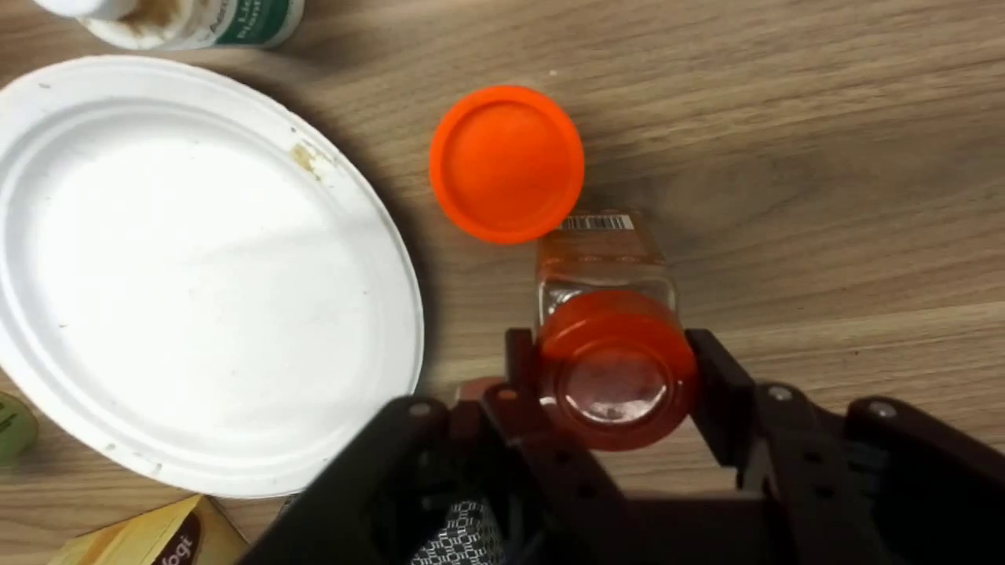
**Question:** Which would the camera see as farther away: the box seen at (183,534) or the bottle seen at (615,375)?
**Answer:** The box

